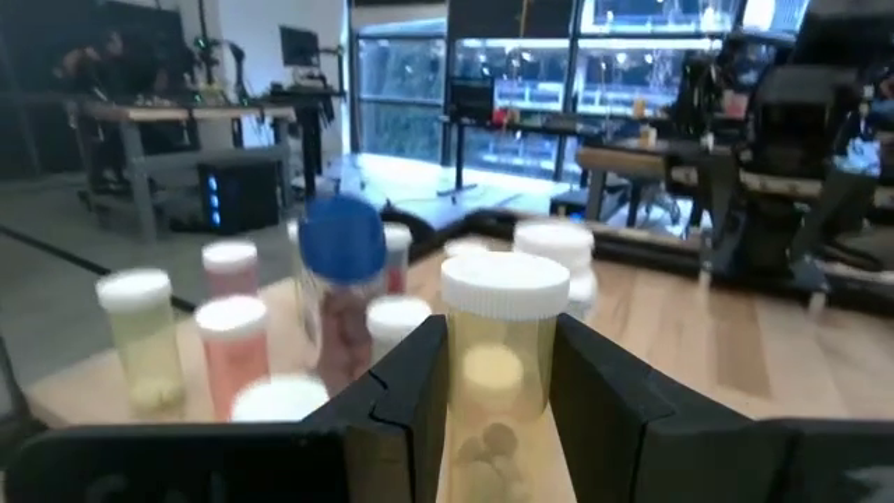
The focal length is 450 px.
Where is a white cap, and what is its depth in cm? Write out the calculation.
Location: (504, 285)
Opposite edges: (442, 281), (567, 290)
Span in the image = √((567 - 442)² + (290 - 281)²) = 125 px
Physical span ≈ 2.5 cm
Depth = focal length · physical span / span in the image = 450 · 2.5 / 125 = 9.0 cm
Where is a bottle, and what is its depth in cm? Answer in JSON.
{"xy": [132, 291], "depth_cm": 19.1}
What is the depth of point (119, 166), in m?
2.800
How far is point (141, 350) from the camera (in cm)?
20.1
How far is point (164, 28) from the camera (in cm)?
347.9
